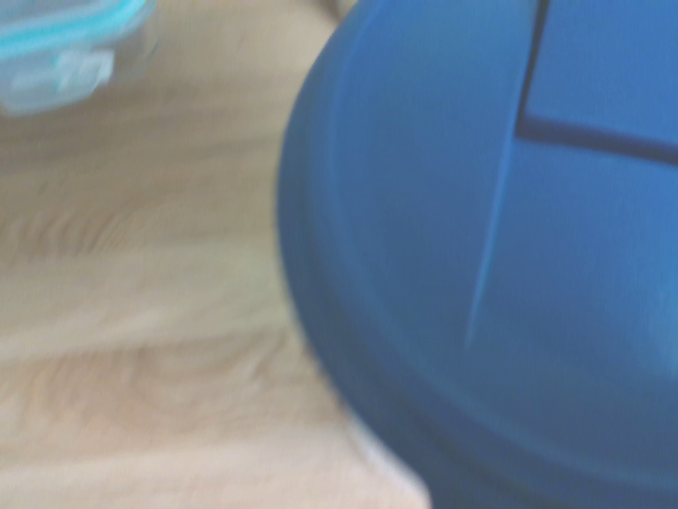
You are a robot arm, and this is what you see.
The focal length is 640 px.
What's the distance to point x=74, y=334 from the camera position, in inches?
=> 12.8 in
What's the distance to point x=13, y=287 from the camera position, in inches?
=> 13.1 in
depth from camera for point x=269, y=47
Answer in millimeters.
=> 386 mm
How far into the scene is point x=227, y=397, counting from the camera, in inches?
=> 12.4 in
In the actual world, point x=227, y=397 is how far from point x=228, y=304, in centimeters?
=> 4.7 cm
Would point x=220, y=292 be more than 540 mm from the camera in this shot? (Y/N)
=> N
